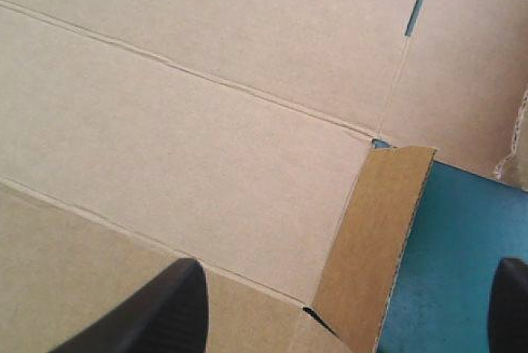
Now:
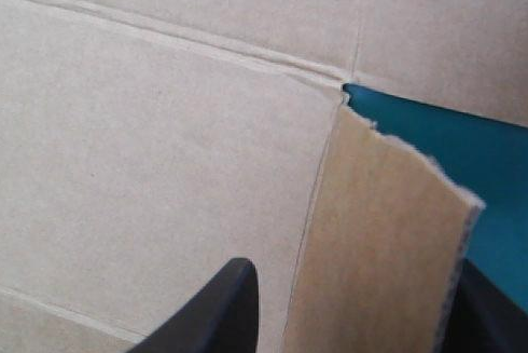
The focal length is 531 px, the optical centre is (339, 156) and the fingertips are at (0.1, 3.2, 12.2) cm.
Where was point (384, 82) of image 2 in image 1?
[393, 140]
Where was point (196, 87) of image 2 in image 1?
[293, 133]
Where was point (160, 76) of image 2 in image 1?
[274, 125]
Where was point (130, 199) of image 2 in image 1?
[243, 190]
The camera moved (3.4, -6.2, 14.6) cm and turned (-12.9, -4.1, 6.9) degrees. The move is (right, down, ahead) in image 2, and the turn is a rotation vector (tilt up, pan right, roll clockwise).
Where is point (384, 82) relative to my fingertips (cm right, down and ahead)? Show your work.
Same point in image 1: (393, 140)
Lens distortion: small
With the camera's turn undone = (393, 140) rotated by (12.9, 4.1, -6.9) degrees = (425, 8)
Shift in y = 8 - 82 = -74 px
Pixels from centre = 8 - 156 = -148 px
Depth = (focal length * move down - pixels from centre * move ahead) / shift = (531 * (-6.2) - (-148) * 14.6) / (-74) = (-3292.2 - (-2160.8)) / (-74) = -1131.4 / (-74) = 15.3 cm
Right of the camera = (x - centre x) * depth / focal length = (384 - 339) * 15.3 / 531 = 1.3 cm
Down from the camera = (y - centre y) * depth / focal length = (82 - 156) * 15.3 / 531 = -2.1 cm
From the fingertips = (right, down, depth) - fingertips = (1.3, -2.1, 15.3) - (0.1, 3.2, 12.2) = (1.2, -5.3, 3.1) cm
Is that point where the fingertips would close? no
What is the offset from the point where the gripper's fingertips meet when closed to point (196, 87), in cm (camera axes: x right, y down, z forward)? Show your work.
Same point in image 1: (293, 133)
Lens distortion: small
With the camera's turn undone = (293, 133) rotated by (12.9, 4.1, -6.9) degrees = (320, 14)
Shift in x = 320 - 196 = 124 px
Pixels from centre = 320 - 339 = -19 px
Depth = (focal length * move right - pixels from centre * move ahead) / shift = (531 * 3.4 - (-19) * 14.6) / 124 = (1805.4 - (-277.4)) / 124 = 2082.8 / 124 = 16.8 cm
Right of the camera = (x - centre x) * depth / focal length = (196 - 339) * 16.8 / 531 = -4.5 cm
Down from the camera = (y - centre y) * depth / focal length = (87 - 156) * 16.8 / 531 = -2.2 cm
From the fingertips = (right, down, depth) - fingertips = (-4.5, -2.2, 16.8) - (0.1, 3.2, 12.2) = (-4.6, -5.4, 4.6) cm
Is that point where the fingertips would close? no
